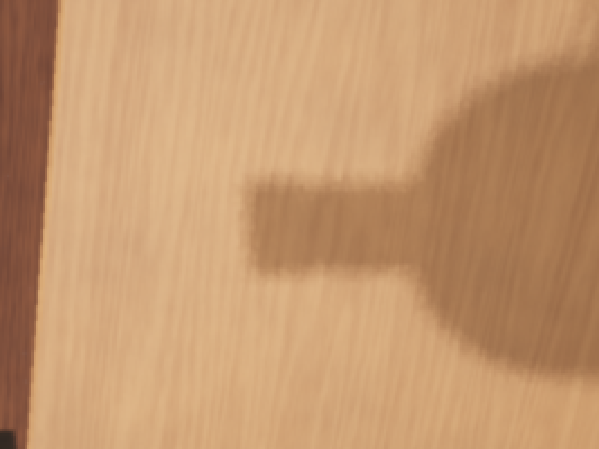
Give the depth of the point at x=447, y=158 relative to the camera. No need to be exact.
That's 25 centimetres.
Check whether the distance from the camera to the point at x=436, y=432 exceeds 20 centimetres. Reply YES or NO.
YES
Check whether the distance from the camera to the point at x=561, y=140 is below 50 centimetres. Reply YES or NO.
YES
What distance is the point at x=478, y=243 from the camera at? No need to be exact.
Roughly 26 centimetres from the viewpoint.
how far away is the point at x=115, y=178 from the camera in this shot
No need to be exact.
Roughly 26 centimetres from the viewpoint.
